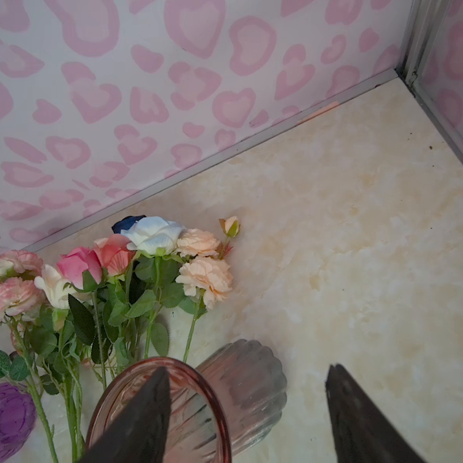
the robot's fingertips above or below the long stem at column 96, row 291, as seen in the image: Below.
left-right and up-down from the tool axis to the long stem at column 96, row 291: Left: 0.213 metres and down: 0.151 metres.
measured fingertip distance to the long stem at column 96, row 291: 0.352 metres.
